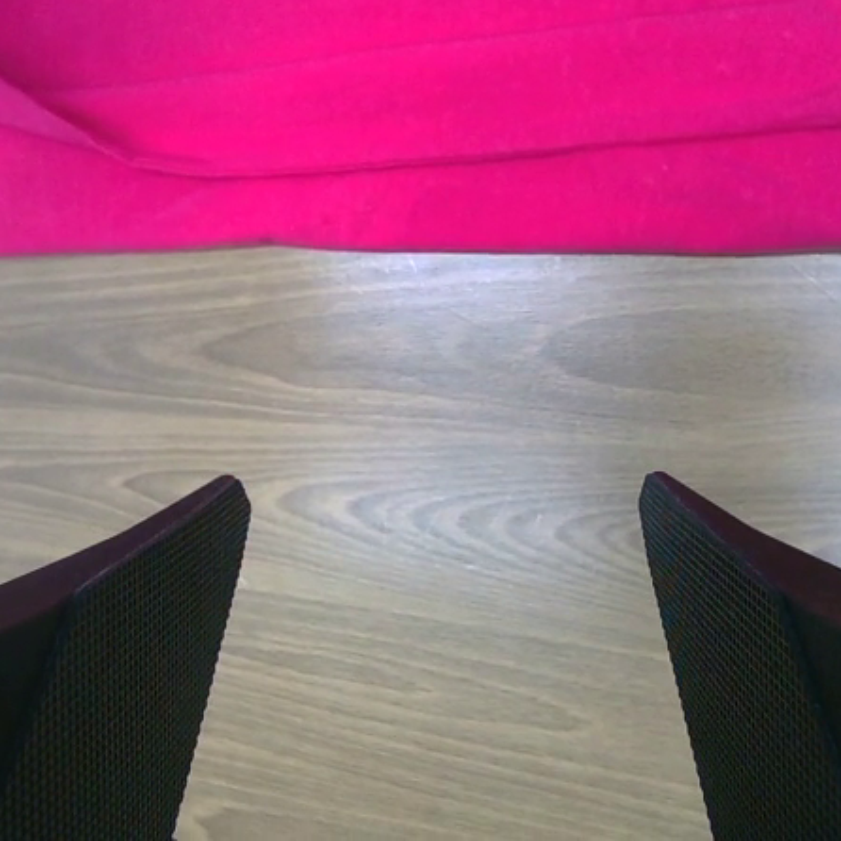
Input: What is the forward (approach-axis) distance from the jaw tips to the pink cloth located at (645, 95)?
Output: 6.1 in
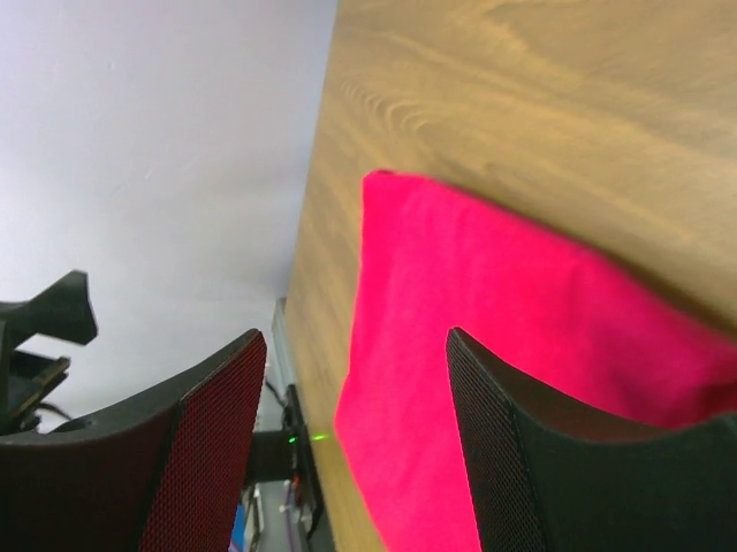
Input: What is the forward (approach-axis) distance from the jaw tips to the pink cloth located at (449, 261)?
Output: 3.1 in
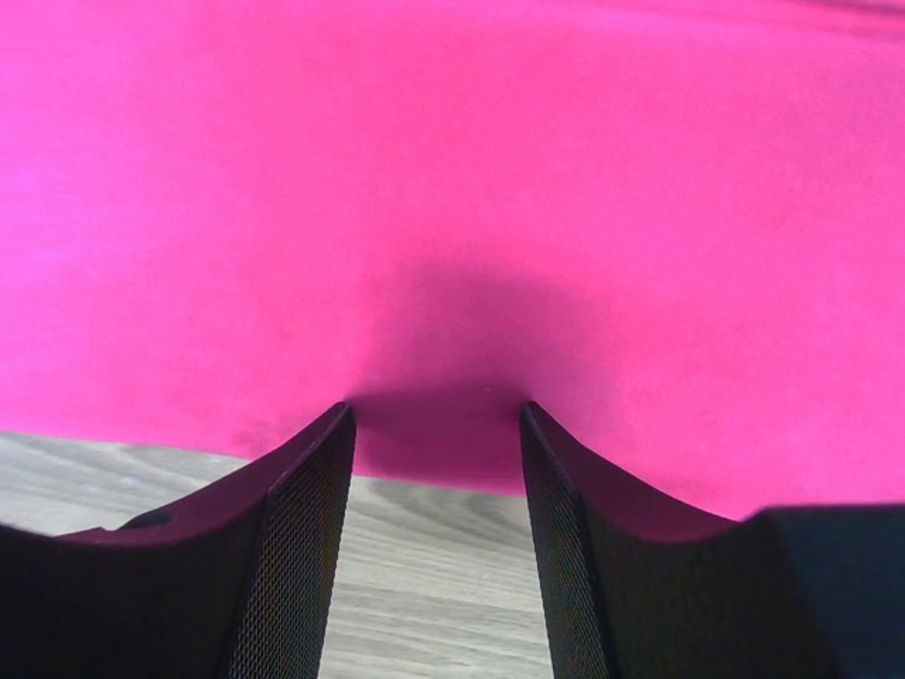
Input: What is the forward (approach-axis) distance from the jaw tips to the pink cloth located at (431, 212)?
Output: 1.2 in
